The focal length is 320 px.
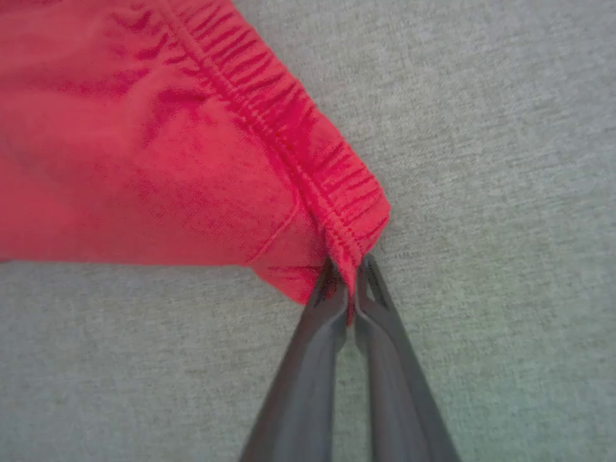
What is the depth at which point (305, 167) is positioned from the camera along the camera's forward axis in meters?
0.10

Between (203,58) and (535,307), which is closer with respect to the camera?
(535,307)

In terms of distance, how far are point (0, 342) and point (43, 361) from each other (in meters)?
0.03

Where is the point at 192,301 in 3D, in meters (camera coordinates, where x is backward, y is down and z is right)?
(-0.116, 0.025, -0.040)

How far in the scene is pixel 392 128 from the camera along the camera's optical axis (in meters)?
0.10

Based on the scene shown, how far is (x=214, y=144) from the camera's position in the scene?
0.11 m

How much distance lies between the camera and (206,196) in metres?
0.11

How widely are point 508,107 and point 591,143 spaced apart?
24mm

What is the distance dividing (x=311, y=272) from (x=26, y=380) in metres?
0.14

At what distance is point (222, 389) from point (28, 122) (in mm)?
130

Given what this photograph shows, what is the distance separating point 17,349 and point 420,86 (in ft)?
0.64

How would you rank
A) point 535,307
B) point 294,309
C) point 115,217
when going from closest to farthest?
point 535,307
point 294,309
point 115,217

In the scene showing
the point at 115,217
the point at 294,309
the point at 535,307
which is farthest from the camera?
the point at 115,217

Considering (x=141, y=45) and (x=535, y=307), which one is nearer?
(x=535, y=307)

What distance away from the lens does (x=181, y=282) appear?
0.389 feet

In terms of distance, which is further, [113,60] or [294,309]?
[113,60]

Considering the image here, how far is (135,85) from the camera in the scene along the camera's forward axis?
0.13 metres

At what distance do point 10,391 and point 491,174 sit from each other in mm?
210

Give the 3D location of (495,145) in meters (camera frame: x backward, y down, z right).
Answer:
(-0.088, -0.025, 0.055)

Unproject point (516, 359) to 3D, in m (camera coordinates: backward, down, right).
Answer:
(-0.080, 0.035, 0.056)

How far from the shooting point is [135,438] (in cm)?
12.0

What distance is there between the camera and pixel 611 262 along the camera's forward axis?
0.247 feet

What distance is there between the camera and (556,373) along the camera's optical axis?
76 millimetres
